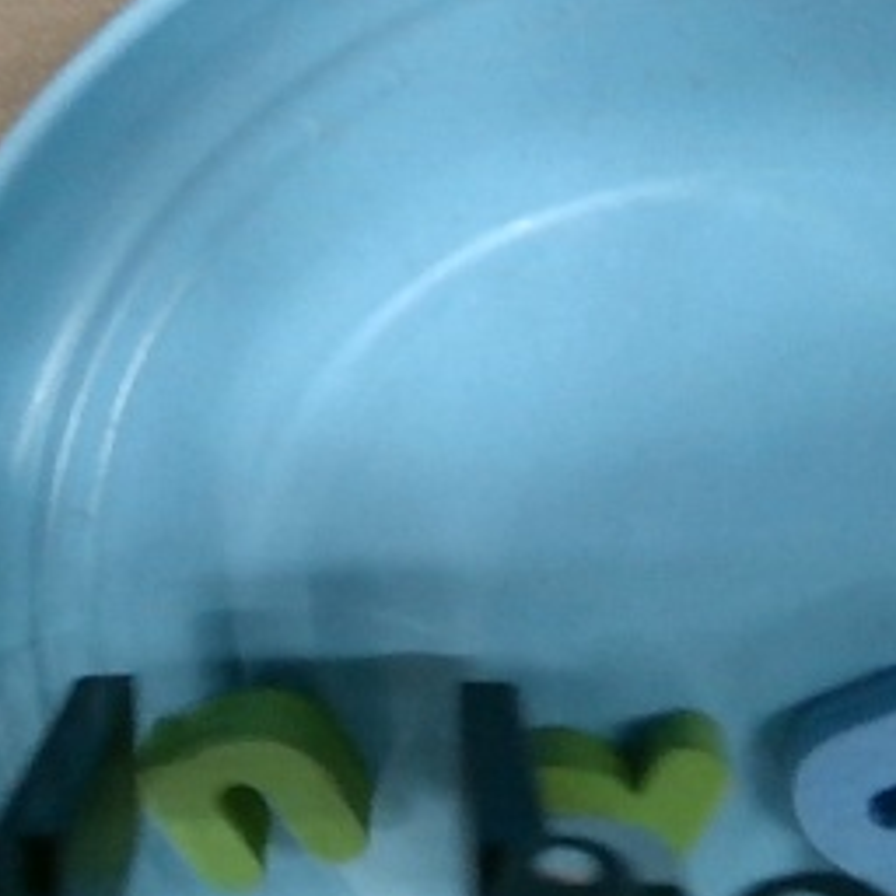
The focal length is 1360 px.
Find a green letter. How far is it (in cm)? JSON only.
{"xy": [250, 757], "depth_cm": 15.8}
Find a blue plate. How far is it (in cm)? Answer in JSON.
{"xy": [726, 239], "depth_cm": 14.8}
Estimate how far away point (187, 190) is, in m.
0.150
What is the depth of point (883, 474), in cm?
15.1
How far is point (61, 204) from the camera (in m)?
0.143
